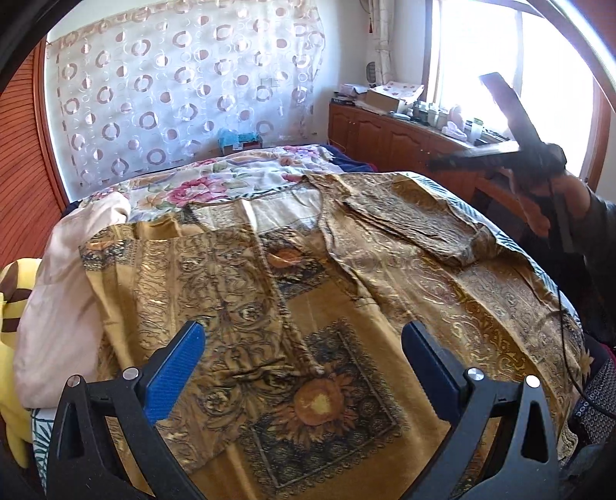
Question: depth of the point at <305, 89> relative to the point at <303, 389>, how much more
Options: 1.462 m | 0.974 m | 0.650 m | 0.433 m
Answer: 1.462 m

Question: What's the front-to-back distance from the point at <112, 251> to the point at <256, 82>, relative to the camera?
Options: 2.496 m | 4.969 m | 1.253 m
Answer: 1.253 m

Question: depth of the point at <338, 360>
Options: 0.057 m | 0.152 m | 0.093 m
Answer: 0.152 m

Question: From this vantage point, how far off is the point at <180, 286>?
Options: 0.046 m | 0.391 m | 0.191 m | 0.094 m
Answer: 0.191 m

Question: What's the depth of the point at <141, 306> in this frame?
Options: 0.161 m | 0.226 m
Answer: 0.161 m

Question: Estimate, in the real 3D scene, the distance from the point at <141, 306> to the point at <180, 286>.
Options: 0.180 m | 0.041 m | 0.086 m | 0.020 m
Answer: 0.041 m

